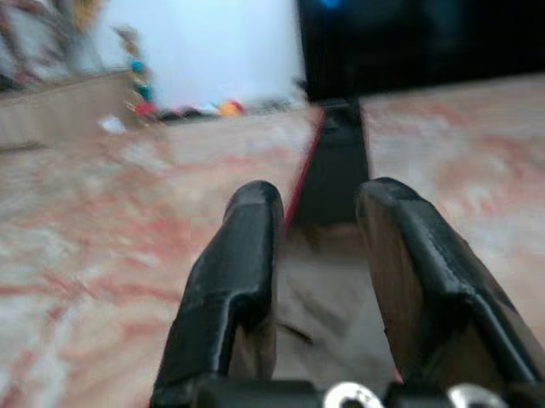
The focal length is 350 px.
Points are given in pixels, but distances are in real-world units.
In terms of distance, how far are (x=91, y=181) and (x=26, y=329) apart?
41.8 centimetres

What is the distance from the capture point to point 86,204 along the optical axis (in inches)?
21.20

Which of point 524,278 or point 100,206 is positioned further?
point 100,206

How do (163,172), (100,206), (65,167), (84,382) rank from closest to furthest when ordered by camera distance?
(84,382), (100,206), (163,172), (65,167)

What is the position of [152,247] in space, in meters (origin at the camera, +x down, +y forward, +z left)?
(0.052, 0.379, 0.134)

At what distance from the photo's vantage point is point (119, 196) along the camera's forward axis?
54.6 centimetres

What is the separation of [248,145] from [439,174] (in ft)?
1.281

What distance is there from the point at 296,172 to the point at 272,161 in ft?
0.261

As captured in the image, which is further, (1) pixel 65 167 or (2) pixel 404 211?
(1) pixel 65 167

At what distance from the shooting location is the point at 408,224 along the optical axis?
6.9 centimetres

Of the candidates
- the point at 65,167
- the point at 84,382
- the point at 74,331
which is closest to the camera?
the point at 84,382

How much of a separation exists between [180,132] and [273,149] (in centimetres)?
37.8

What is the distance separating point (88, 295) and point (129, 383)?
125 millimetres

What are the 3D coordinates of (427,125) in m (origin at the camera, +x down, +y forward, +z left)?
(-0.140, 0.624, -0.288)

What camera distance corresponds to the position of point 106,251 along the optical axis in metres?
0.387

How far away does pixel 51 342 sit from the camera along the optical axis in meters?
0.266

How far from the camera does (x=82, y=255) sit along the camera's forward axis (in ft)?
1.274

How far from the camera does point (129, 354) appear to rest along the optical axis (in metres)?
0.243

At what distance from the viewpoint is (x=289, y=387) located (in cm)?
5.2

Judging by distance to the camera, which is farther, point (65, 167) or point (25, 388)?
point (65, 167)

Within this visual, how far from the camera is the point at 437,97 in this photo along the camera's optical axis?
83.9cm

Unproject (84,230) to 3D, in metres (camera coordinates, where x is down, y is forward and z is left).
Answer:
(0.039, 0.450, 0.248)

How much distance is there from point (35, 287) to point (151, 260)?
0.382ft
